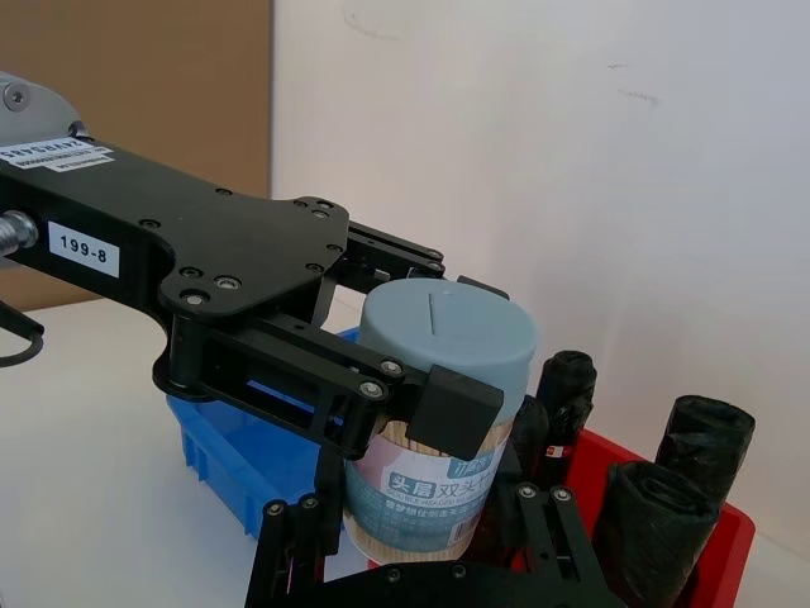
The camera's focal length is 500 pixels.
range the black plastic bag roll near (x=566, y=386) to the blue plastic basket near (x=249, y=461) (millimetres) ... 292
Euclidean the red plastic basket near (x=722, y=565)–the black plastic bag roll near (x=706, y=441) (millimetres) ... 100
